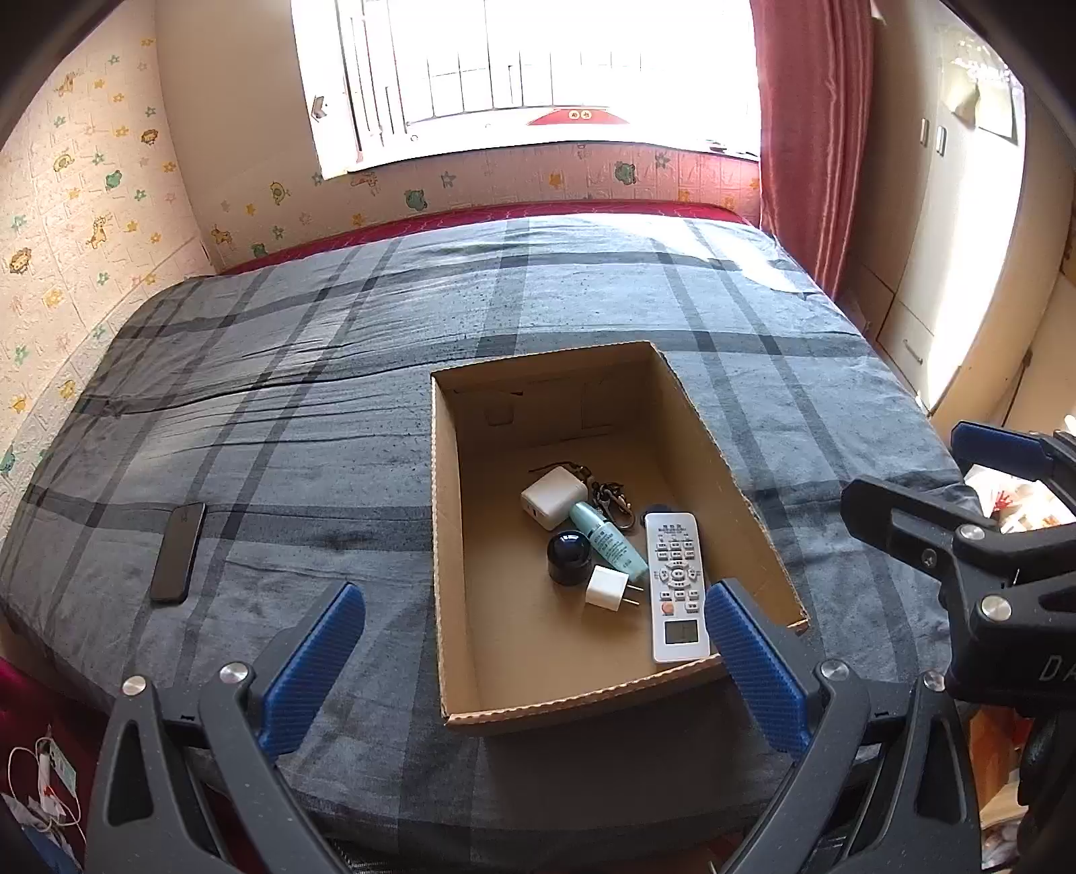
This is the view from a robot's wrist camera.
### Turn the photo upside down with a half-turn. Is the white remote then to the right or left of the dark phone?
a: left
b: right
a

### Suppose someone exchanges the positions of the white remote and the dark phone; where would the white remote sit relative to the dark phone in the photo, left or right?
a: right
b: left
b

